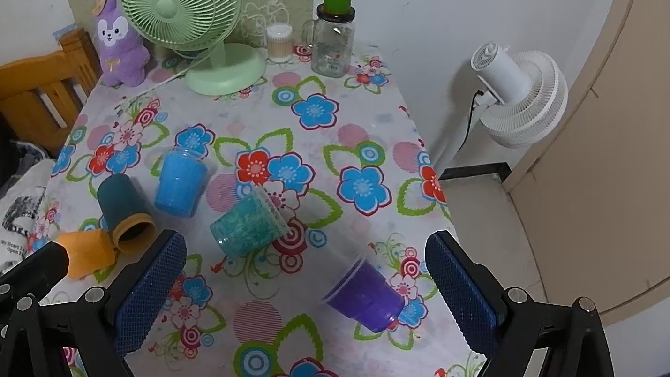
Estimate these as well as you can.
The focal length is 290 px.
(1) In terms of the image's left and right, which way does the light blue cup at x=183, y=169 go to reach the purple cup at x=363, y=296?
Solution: right
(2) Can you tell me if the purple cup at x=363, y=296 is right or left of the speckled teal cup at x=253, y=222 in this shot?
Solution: right
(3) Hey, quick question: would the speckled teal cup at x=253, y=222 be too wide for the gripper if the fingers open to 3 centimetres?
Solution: yes
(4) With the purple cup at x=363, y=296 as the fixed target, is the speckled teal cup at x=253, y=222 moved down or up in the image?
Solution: down
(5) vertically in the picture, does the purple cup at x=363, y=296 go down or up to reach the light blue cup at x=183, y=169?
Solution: up
